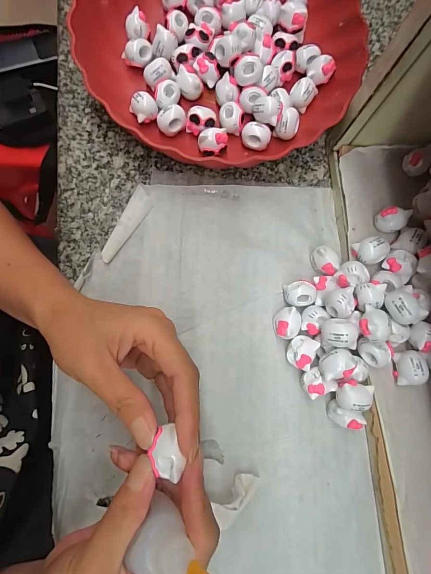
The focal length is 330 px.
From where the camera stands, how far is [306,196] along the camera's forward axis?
0.955 ft

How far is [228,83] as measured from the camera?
292 millimetres

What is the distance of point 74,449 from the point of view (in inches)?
9.55

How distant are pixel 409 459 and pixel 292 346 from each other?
11.6cm

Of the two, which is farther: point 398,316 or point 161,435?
point 398,316

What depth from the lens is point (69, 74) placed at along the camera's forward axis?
1.005 feet

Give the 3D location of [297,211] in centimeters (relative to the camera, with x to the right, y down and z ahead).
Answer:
(7.2, -6.7, 28.9)

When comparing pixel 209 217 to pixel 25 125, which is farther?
pixel 25 125

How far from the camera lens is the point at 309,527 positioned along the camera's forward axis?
0.243 meters

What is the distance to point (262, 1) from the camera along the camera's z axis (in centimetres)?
31.6

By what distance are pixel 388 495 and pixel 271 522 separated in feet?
0.290

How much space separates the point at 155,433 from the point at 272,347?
0.428 feet

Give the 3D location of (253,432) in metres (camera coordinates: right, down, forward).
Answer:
(0.029, 0.113, 0.253)

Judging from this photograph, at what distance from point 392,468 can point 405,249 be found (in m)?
0.167

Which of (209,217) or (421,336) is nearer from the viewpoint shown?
(421,336)

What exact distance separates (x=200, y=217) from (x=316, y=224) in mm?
104

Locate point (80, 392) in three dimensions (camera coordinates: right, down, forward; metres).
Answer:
(-0.104, 0.081, 0.250)

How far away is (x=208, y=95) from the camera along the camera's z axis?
12.25 inches

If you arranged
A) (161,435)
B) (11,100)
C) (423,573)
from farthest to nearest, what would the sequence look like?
(11,100) > (423,573) > (161,435)

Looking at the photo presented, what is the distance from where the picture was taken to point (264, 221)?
28.7cm

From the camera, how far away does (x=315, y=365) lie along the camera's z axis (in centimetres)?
25.8

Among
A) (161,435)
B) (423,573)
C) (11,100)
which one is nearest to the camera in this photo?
(161,435)

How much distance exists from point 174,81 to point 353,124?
15.9 centimetres
